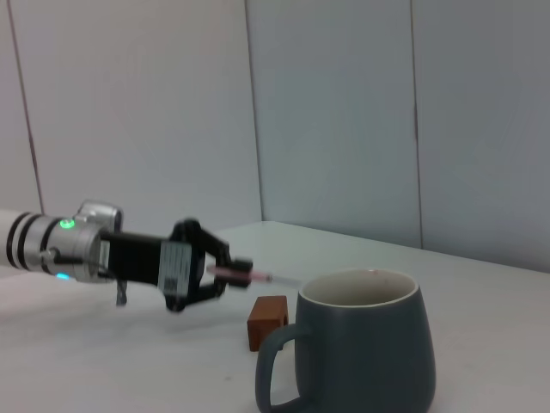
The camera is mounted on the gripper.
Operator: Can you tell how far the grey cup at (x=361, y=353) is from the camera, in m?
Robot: 0.310 m
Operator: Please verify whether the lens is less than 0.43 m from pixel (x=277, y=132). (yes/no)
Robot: No
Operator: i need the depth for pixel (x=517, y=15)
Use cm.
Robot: 61.2 cm
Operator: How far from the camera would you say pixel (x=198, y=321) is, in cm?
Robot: 55.7 cm
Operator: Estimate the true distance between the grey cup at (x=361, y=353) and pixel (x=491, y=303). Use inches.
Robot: 11.4 in
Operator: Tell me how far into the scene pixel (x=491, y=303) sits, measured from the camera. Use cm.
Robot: 54.3 cm
